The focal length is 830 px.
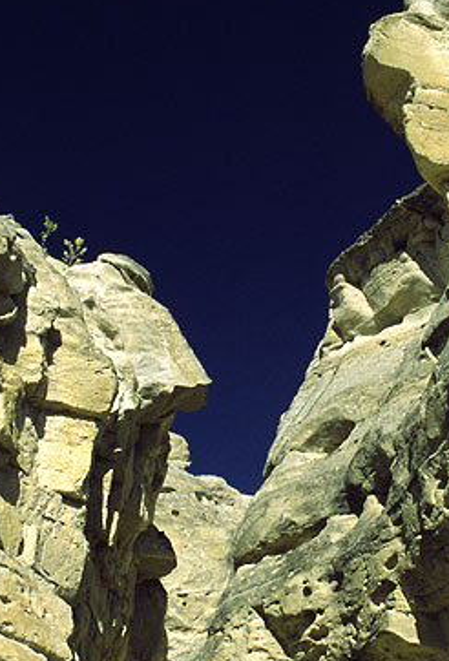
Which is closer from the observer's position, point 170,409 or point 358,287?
point 170,409

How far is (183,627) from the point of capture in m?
17.4

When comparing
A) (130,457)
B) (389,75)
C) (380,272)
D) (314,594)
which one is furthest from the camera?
(380,272)

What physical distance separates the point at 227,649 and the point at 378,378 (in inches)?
303

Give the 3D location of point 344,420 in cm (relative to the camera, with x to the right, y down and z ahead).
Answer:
(264, 201, 1816)

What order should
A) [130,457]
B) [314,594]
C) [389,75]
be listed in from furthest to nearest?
1. [314,594]
2. [130,457]
3. [389,75]

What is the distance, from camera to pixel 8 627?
22.1ft

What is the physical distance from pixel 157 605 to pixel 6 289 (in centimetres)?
686

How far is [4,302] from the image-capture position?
29.9 ft

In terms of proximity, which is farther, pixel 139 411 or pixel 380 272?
pixel 380 272

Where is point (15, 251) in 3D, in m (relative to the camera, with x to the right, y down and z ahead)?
(-2.26, -0.83, 9.42)

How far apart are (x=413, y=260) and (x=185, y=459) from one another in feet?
29.5

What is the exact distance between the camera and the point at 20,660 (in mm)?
6598

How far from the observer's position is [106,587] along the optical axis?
1063 cm

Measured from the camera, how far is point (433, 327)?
14.2m

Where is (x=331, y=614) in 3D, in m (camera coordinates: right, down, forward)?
(1.73, 4.60, 12.96)

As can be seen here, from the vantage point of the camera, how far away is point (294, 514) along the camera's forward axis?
50.6 feet

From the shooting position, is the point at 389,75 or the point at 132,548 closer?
the point at 389,75

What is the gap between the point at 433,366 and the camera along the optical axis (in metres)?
14.6

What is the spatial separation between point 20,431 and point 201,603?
417 inches

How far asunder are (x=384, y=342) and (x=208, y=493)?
6.98 m

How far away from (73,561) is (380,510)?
20.9 feet

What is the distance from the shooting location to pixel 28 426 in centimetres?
887
